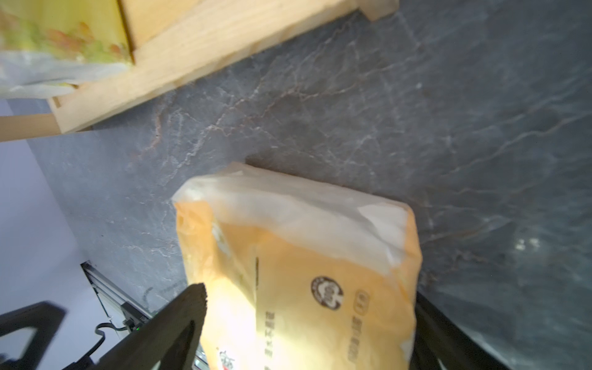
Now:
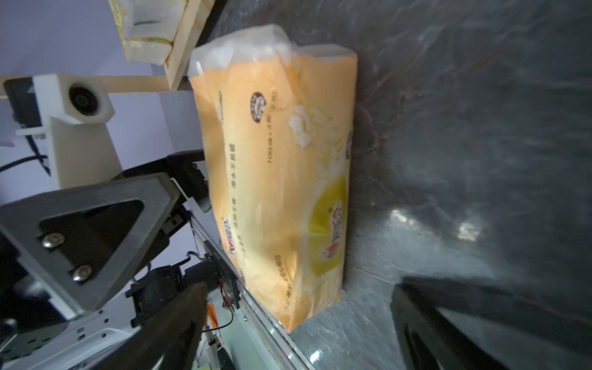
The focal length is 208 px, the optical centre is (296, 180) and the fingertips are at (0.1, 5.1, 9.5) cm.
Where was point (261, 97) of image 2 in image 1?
[333, 283]
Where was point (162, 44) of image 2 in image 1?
[59, 87]
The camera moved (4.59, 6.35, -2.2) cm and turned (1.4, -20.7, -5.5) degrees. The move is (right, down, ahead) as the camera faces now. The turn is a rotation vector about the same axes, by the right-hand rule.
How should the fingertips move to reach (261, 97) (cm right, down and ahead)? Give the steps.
In image 1: (333, 283)
Lens distortion: small
Corrected for the turn = (333, 283) rotated by (-1.4, 20.7, 5.5) degrees = (408, 312)
Shift in y = 312 - 97 = 215 px
Pixels from centre = 312 - 180 = 132 px
Depth = (focal length * move down - pixels from centre * move ahead) / shift = (208 * 6.35 - 132 * (-2.2)) / 215 = (1320.8 - (-290.4)) / 215 = 1611.2 / 215 = 7.5 cm
Right of the camera: about -1.3 cm
Down from the camera: about -2.8 cm
From the fingertips = (right, down, depth) - fingertips = (-1.3, -2.8, 7.5) - (0.1, 5.1, 9.5) = (-1.4, -7.9, -2.0) cm
Would the fingertips close on that exact spot? no
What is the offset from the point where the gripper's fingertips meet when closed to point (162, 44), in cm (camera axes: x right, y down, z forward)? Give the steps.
In image 1: (59, 87)
Lens distortion: small, but non-square pixels can throw off triangulation
Estimated depth: about 22.3 cm
Right of the camera: about -14.4 cm
Down from the camera: about -13.6 cm
From the fingertips = (right, down, depth) - fingertips = (-14.4, -13.6, 22.3) - (0.1, 5.1, 9.5) = (-14.5, -18.7, 12.8) cm
Would the fingertips close on that exact spot? no
